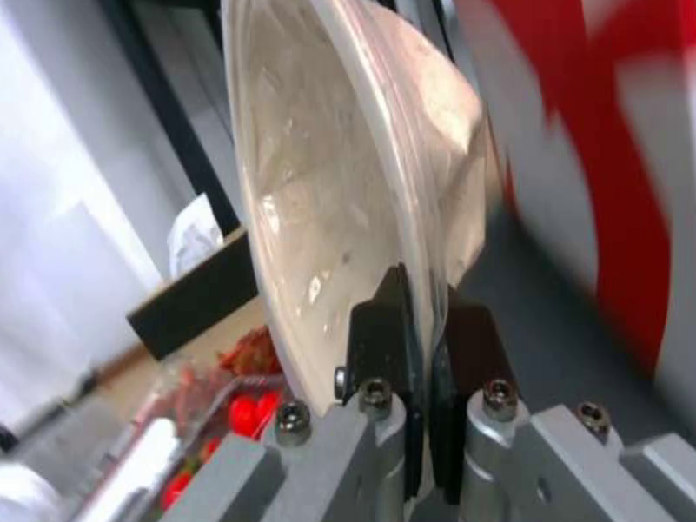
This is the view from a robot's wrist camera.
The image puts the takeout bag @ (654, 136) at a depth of 14.6 cm.
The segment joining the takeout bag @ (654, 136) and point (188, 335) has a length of 70.1 cm.
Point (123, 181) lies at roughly 80.4 cm from the camera.
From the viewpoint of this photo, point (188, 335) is 72.1 cm away.
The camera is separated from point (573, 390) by 24.8 cm.
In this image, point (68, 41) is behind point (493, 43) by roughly 52.9 cm.
